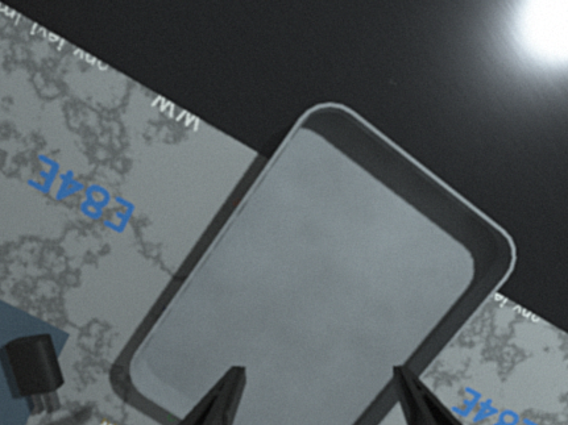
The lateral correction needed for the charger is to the left.
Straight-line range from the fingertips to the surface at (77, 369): 9 inches.
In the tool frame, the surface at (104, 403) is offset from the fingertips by 6 inches to the left, 4 inches down and 5 inches forward.
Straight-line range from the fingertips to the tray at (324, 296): 5 inches.
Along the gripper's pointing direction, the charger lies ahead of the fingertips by 4 inches.
